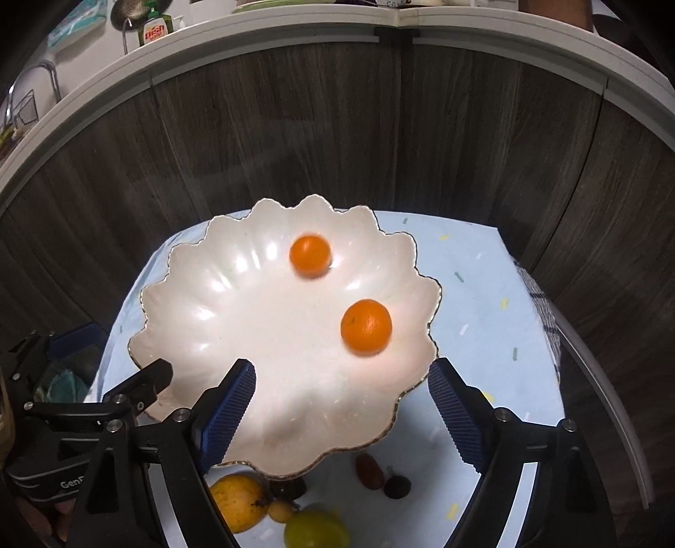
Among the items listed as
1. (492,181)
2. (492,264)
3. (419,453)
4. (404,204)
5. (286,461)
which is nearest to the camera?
(286,461)

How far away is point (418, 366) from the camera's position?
17.6cm

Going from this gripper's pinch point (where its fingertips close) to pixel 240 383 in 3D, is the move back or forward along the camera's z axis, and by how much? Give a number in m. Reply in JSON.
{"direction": "back", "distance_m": 0.035}

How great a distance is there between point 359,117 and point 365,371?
45.8cm

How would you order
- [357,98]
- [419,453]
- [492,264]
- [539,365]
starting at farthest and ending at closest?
[357,98] > [492,264] > [539,365] > [419,453]

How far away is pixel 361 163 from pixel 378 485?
1.806ft

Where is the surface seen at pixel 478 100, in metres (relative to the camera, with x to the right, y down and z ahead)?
(0.205, -0.286, 0.271)

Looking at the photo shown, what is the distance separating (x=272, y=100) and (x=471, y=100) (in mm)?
319

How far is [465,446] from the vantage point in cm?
7.1

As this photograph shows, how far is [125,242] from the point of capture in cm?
37.2

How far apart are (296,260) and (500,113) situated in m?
0.35

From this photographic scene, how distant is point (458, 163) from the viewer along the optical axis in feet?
1.25

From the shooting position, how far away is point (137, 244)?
0.39m

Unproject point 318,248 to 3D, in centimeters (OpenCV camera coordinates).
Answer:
(-2.5, -4.5, 27.6)

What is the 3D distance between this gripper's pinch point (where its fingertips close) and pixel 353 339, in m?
0.09

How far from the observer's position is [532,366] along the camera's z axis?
20.7cm

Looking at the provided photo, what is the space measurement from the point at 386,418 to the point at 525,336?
191mm

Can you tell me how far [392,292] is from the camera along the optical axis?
24.4 centimetres

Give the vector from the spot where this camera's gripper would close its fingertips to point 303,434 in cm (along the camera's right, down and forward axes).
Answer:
(-3.1, 7.8, 5.4)

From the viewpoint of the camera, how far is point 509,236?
0.35 m

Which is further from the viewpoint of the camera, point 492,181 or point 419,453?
point 492,181

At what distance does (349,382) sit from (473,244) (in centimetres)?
24.7

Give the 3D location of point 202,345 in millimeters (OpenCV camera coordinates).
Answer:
(-147, 59, 243)

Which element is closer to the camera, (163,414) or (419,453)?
(163,414)

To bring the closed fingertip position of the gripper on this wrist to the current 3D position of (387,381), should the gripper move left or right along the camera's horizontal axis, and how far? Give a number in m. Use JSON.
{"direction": "right", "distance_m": 0.036}

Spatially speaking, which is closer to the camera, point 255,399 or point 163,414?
point 163,414

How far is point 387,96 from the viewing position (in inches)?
16.13
